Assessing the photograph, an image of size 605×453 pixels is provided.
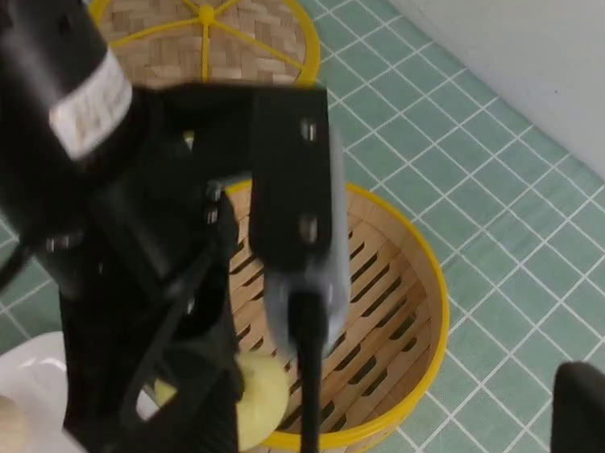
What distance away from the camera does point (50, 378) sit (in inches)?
21.35

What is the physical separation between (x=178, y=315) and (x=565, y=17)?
541 millimetres

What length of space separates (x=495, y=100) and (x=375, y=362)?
0.350 m

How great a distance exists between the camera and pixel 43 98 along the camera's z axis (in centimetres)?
21.1

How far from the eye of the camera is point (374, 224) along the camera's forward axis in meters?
0.620

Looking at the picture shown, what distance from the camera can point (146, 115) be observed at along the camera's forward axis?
0.825 feet

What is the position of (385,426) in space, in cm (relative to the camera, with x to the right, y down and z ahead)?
(5.7, 13.9, 50.2)

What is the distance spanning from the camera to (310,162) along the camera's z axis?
24.4cm

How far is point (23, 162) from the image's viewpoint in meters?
0.218

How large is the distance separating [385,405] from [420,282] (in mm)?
110

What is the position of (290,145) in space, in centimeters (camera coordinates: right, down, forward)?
(-0.4, -2.7, 24.8)

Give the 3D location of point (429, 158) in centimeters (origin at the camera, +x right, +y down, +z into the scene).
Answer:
(12.6, -6.7, 71.5)

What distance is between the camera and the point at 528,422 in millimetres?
580

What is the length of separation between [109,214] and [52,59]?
0.052 meters

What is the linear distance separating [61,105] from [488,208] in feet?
1.763

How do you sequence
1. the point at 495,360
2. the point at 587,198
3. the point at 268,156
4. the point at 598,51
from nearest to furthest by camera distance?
the point at 268,156, the point at 495,360, the point at 598,51, the point at 587,198

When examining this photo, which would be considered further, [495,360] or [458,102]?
[458,102]

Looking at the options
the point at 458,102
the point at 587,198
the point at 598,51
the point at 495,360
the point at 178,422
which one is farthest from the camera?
the point at 458,102

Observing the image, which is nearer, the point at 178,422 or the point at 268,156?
the point at 178,422

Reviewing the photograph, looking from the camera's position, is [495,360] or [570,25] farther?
[570,25]

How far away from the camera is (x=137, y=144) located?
0.245 m

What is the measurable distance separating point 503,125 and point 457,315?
237 millimetres

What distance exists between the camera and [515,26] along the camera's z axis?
714mm
